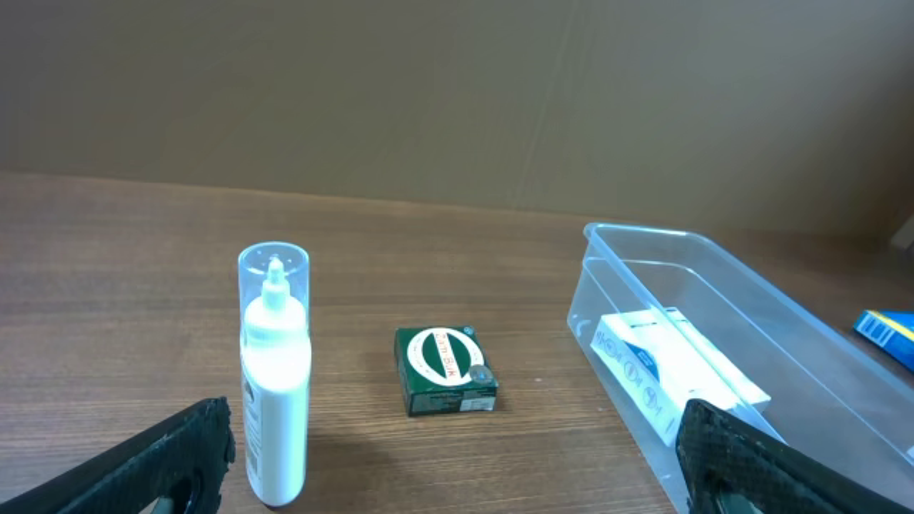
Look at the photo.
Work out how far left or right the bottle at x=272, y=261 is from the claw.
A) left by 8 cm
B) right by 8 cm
A
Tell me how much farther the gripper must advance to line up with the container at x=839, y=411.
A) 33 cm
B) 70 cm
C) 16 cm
C
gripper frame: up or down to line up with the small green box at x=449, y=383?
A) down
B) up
A
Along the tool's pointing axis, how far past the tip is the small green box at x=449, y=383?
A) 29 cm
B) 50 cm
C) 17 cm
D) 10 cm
C
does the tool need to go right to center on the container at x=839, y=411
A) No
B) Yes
B
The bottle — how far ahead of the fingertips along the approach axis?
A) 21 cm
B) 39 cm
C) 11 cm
C
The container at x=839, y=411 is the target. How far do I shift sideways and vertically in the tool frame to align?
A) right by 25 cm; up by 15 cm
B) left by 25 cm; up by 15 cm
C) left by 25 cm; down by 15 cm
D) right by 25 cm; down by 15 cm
D
